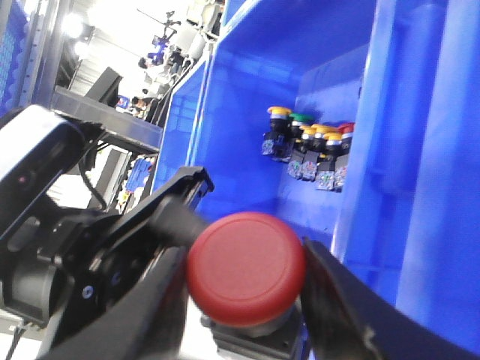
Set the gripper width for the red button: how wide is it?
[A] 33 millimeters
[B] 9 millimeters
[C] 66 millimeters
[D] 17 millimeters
[A]

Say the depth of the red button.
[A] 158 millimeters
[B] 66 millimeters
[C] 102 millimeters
[C]

